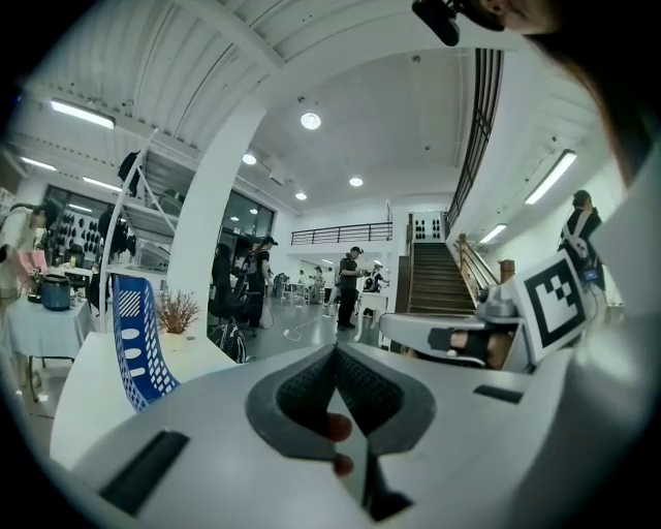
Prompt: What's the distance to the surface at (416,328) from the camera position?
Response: roughly 0.4 ft

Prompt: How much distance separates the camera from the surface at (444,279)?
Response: roughly 10.1 ft

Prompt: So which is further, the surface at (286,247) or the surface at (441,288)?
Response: the surface at (286,247)

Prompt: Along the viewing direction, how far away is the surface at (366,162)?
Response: roughly 17.0 ft

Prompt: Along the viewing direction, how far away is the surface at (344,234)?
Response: roughly 21.8 ft

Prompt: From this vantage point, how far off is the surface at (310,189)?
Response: roughly 22.6 ft

